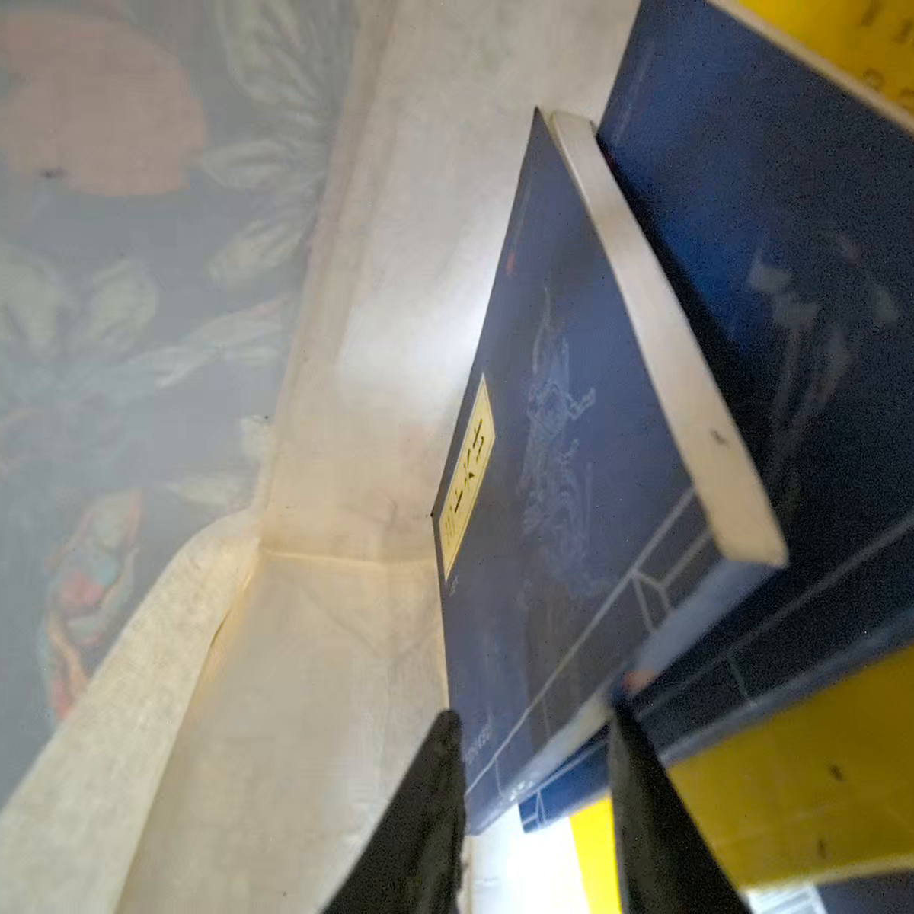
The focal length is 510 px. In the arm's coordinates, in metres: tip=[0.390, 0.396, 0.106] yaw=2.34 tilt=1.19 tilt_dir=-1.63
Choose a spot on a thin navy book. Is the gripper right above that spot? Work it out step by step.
Thin navy book: pixel (555, 442)
Where the gripper would land: (556, 732)
Gap right in the image ≈ 0.006 m
Gap up in the image ≈ 0.053 m
Image right, in the arm's axes = (cos(yaw), sin(yaw)) = (cos(2.34), sin(2.34)) = (-0.696, 0.718)
Image up, in the arm's axes = (-sin(yaw), cos(yaw)) = (-0.718, -0.696)
Move = gap right * image right + gap up * image up = 0.006 * (-0.696, 0.718) + 0.053 * (-0.718, -0.696) = (-0.042, -0.033) m
New position = tip + move = (0.390, 0.396) + (-0.042, -0.033) = (0.348, 0.363) m
Distance to move = sqrt((-0.042)^2 + (-0.033)^2) = 0.053 m
Lined up (within 0.02 m)? 0.053 >= 0.02, so no
